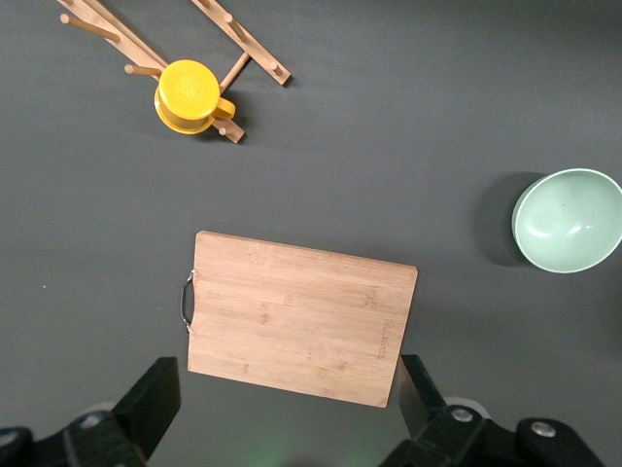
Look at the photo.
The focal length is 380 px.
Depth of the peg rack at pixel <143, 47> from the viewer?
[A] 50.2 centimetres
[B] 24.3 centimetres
A
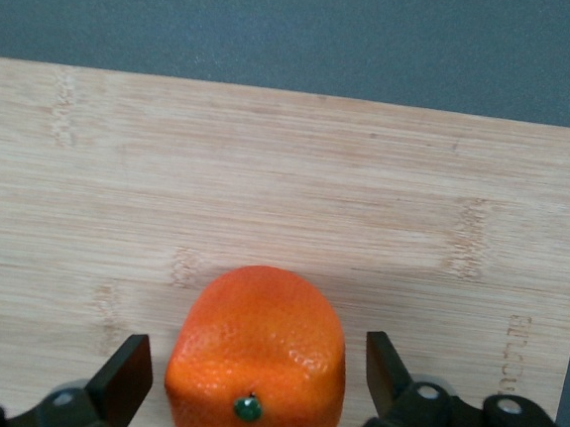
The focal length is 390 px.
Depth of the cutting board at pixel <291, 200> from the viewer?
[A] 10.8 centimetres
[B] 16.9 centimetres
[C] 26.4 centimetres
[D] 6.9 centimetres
B
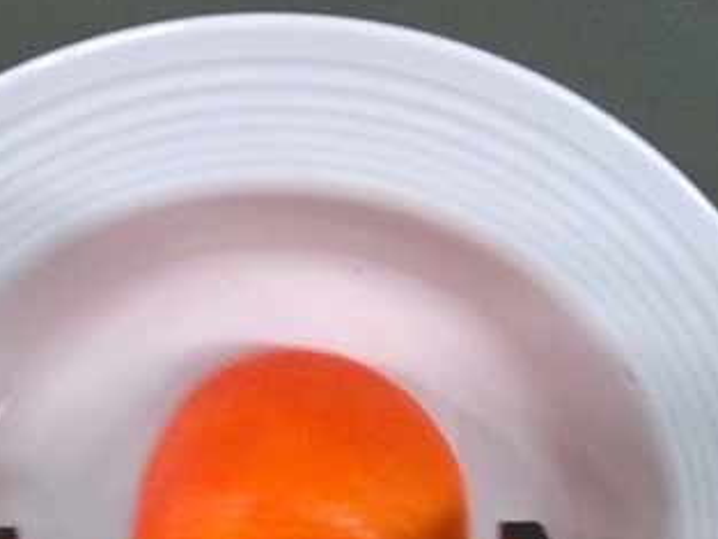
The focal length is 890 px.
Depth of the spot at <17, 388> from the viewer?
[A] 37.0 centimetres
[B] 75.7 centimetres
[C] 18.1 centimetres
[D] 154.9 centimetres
C
